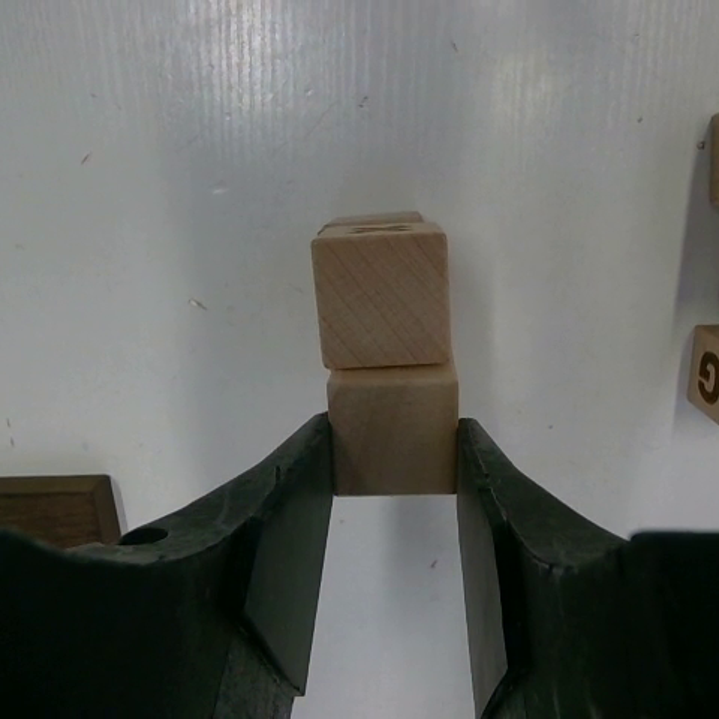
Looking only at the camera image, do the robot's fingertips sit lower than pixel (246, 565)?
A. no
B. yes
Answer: A. no
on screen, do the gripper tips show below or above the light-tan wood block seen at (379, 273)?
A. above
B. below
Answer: B. below
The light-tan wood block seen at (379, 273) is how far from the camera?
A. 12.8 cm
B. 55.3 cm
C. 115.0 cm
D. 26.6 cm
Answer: A. 12.8 cm
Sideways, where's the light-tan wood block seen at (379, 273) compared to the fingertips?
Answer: 0.3 cm to the left
